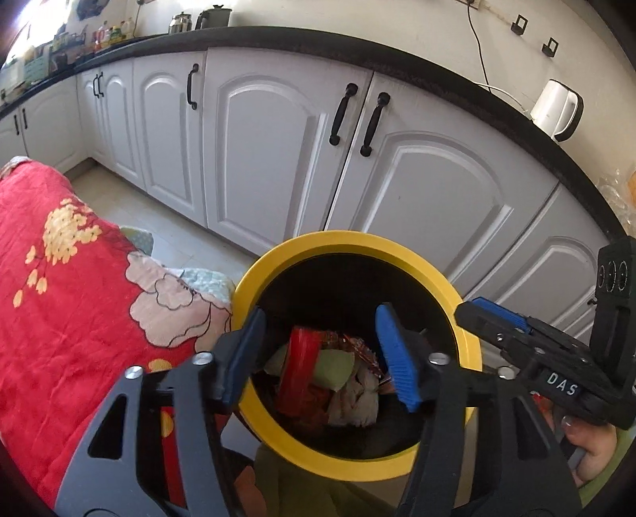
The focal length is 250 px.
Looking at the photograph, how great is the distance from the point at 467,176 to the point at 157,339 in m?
0.481

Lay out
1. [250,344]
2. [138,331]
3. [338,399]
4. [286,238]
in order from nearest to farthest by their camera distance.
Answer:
[250,344], [138,331], [338,399], [286,238]

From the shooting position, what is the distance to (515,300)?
0.460 meters

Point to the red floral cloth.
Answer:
[59,278]

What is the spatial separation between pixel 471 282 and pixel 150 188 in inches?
46.30

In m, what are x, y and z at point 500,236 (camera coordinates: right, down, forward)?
(0.373, -0.035, 0.397)

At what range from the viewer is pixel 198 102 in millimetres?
486

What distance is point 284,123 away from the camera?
45.3cm

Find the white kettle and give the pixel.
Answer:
(556, 107)

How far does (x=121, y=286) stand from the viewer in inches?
5.05

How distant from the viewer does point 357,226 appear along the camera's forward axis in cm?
54.4

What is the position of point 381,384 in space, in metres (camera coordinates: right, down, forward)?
(0.109, 0.226, 0.369)

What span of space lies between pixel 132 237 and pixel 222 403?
22.7 centimetres

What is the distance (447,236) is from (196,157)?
0.687 meters

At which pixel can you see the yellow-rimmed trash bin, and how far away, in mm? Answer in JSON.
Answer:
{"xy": [437, 278], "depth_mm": 285}

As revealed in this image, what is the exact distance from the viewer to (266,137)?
49.0 cm

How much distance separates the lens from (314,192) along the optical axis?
536 mm

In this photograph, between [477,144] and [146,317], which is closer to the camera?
[146,317]

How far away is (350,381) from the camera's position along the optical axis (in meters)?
0.365

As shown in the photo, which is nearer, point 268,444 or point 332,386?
point 268,444
